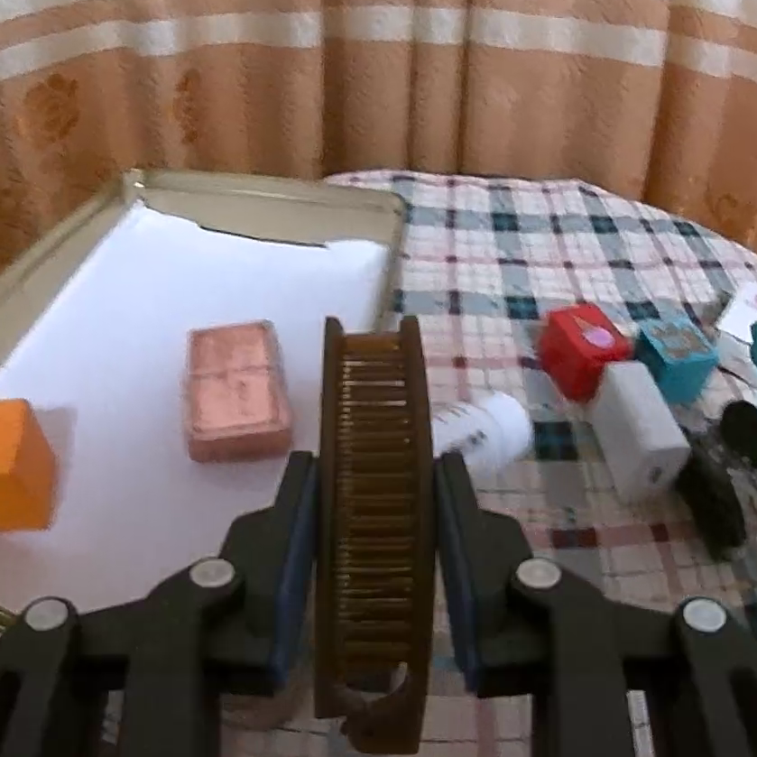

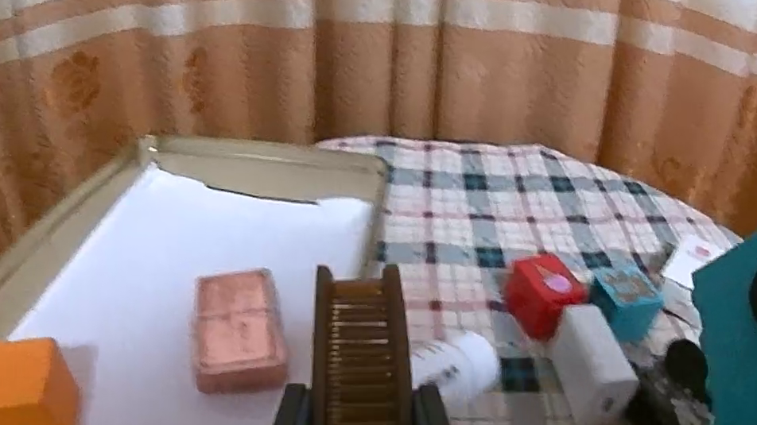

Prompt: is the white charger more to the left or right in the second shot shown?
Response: right

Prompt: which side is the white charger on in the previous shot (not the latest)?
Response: right

